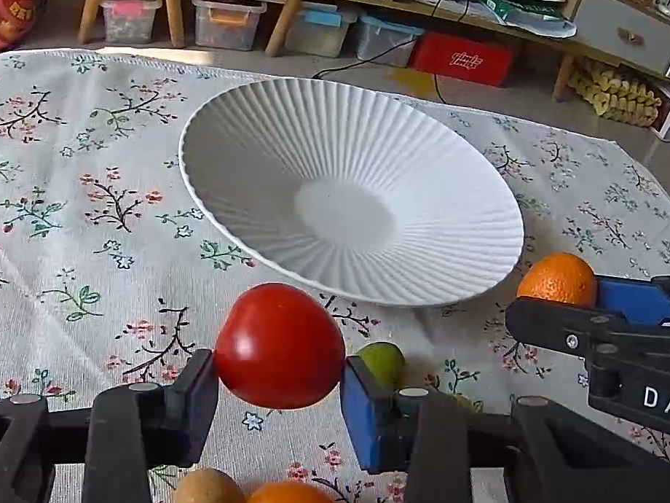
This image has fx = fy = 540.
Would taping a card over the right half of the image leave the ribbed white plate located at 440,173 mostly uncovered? no
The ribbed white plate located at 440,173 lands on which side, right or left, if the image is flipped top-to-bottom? right
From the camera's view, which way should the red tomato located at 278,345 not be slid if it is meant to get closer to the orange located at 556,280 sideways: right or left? left
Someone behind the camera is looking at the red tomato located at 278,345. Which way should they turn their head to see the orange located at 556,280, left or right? right
